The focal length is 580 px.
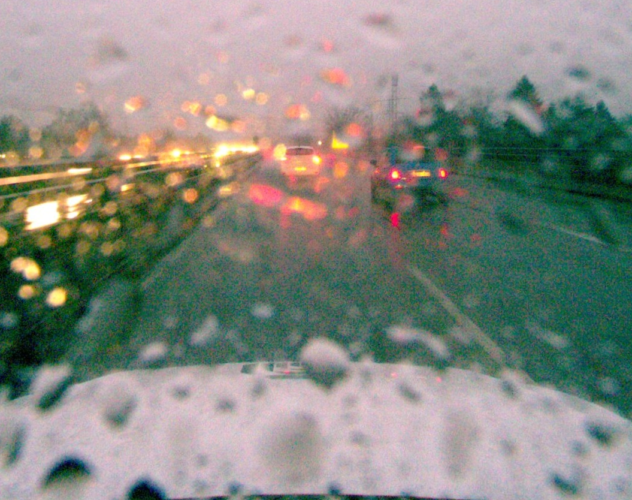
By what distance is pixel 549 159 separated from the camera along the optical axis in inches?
964

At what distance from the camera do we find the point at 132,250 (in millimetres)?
8131

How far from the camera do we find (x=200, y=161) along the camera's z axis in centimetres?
2771

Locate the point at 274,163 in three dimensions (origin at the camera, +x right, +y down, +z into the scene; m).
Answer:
(-1.74, -3.50, 23.28)

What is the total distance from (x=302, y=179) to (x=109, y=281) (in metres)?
17.2

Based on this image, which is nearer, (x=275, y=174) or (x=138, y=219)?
(x=138, y=219)

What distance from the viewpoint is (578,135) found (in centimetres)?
2171

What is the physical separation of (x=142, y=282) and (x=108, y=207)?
279 centimetres

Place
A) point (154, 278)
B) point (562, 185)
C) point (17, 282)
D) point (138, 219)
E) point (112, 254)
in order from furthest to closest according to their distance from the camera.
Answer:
point (562, 185), point (138, 219), point (112, 254), point (154, 278), point (17, 282)

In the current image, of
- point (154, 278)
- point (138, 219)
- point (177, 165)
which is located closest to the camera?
point (154, 278)

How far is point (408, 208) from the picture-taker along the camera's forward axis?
1392 centimetres

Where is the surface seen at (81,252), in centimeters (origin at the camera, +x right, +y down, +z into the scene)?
(-312, 2, 762)

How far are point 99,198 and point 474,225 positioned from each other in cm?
862

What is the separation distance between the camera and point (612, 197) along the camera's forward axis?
16256 mm

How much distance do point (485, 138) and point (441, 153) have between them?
105 cm

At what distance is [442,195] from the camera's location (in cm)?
1391

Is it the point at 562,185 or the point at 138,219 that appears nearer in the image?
the point at 138,219

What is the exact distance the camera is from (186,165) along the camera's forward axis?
930 inches

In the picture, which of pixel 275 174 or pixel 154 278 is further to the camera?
pixel 275 174

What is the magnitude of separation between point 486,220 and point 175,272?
28.9 ft

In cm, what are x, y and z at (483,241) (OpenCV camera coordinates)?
(377, -27, 1377)

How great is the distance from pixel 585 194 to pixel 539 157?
339 inches

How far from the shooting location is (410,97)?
13.7m
